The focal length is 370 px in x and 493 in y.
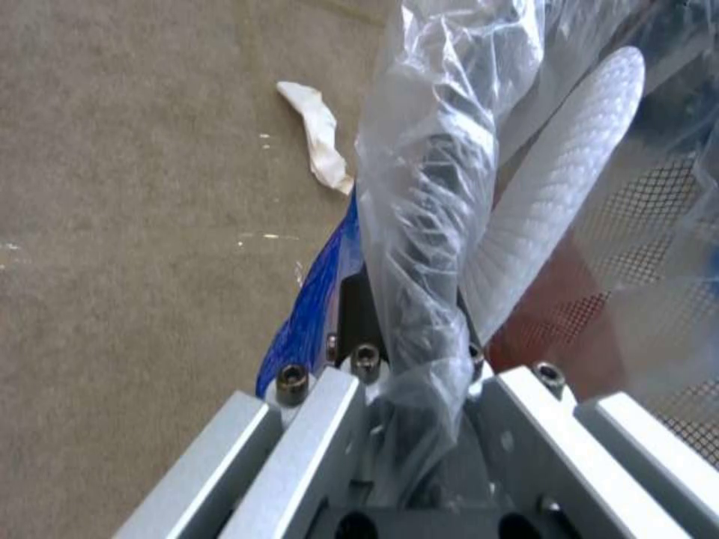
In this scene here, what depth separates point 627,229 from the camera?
191 millimetres

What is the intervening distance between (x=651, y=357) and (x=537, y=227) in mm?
125

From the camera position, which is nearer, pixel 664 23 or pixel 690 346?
pixel 664 23

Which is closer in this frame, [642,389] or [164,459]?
[642,389]

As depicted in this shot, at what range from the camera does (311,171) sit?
678 millimetres

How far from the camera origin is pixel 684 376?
0.618ft

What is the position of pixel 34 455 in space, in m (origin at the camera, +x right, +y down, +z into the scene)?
(-0.319, 0.137, 0.355)

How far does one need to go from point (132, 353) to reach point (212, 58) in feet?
1.58

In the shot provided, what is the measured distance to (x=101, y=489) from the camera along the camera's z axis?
14.38 inches

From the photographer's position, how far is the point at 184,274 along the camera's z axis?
0.49 metres

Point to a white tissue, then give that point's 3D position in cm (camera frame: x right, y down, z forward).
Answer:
(318, 135), at (-7.7, -18.8, 68.6)

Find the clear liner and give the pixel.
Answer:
(427,188)

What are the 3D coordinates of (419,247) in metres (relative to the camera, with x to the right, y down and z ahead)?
(0.017, -0.004, 0.101)

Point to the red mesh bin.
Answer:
[592, 314]

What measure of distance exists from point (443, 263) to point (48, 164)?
1.955 ft

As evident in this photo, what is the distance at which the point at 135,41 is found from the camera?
0.66 m

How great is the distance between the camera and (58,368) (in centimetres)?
39.2

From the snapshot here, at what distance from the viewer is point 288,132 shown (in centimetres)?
70.2

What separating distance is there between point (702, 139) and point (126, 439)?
49.5cm
